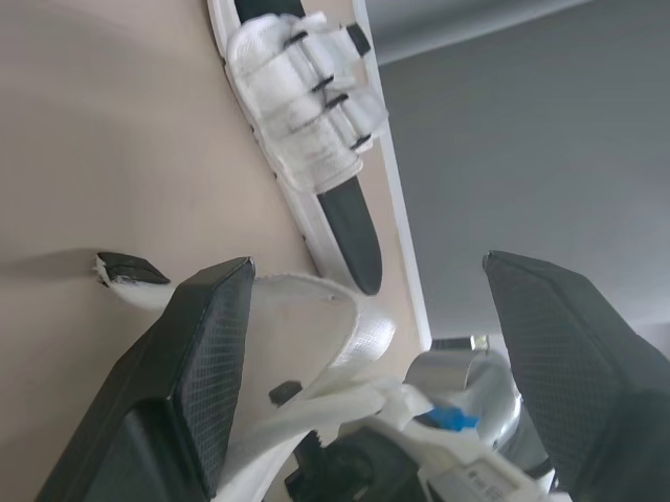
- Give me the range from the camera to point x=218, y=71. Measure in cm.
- It's 24.2 cm away.
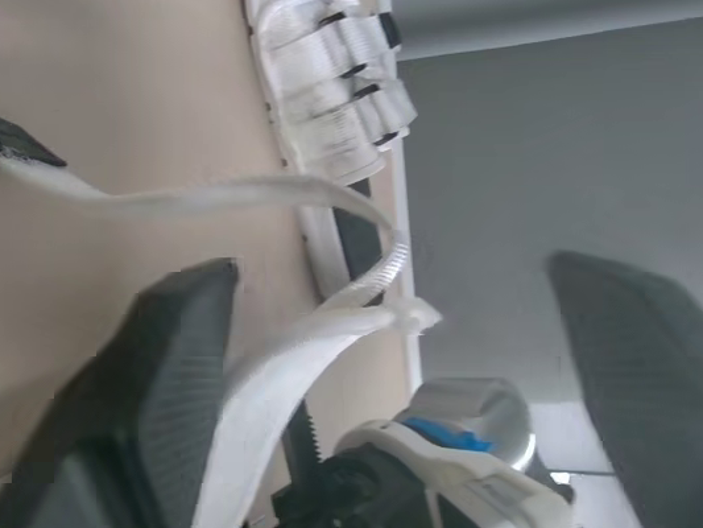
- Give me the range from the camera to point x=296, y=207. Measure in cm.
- It's 32.6 cm away.
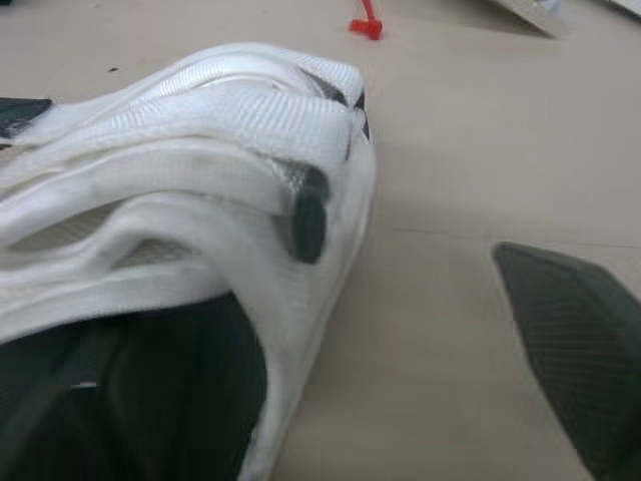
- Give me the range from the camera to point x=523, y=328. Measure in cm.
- It's 8.7 cm away.
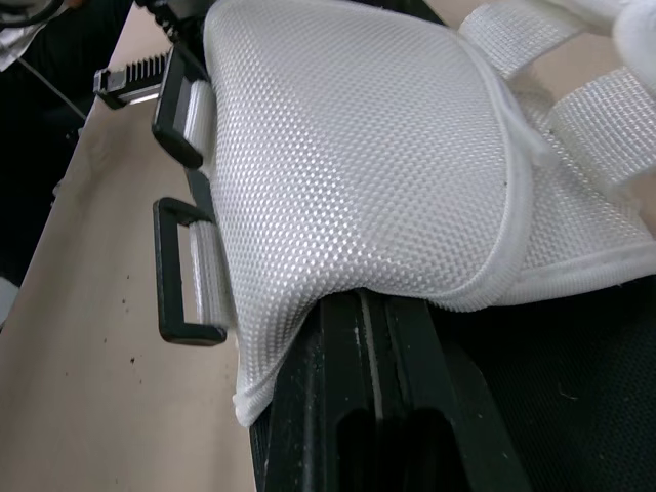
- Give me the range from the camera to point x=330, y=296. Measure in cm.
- It's 6.9 cm away.
